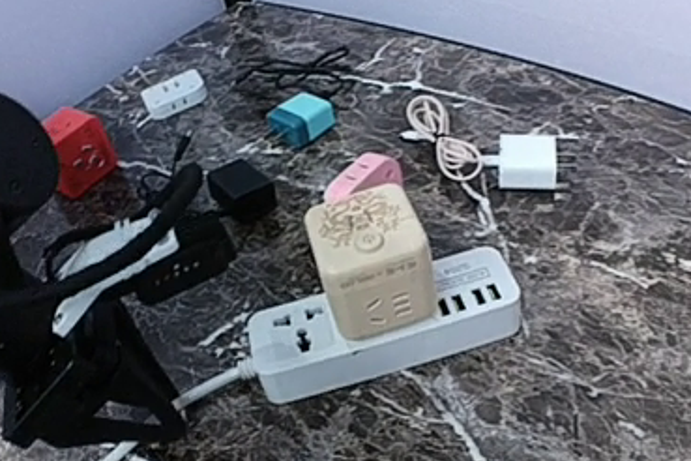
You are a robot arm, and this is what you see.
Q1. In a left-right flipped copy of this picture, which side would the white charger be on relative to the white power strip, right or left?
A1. Left

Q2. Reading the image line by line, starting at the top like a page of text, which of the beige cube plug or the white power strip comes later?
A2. The white power strip

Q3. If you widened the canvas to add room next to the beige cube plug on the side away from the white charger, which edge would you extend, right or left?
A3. Left

